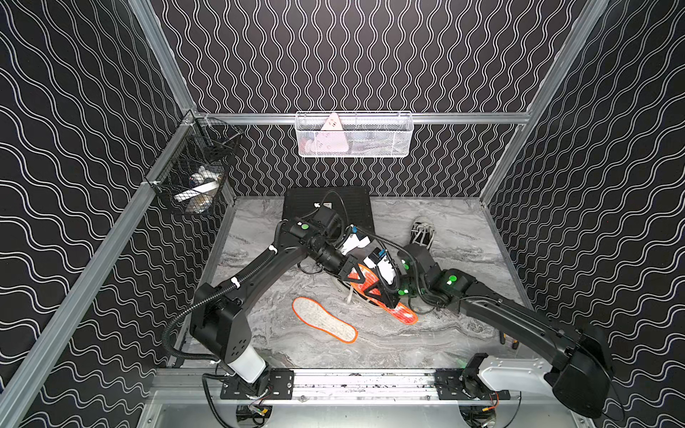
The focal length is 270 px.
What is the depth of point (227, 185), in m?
1.185
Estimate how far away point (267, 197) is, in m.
1.273
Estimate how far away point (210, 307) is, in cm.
48.4
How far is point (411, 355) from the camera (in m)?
0.814
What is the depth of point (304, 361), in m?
0.802
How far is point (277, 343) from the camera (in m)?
0.841
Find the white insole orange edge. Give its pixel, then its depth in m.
(310, 311), 0.891 m
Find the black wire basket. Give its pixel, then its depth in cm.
(190, 177), 85.4 cm
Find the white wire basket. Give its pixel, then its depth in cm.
(336, 133), 94.2 cm
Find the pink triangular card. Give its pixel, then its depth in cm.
(338, 142), 88.9 cm
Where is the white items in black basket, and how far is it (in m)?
(203, 184), 0.763 m
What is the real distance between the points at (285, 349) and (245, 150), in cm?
76.9
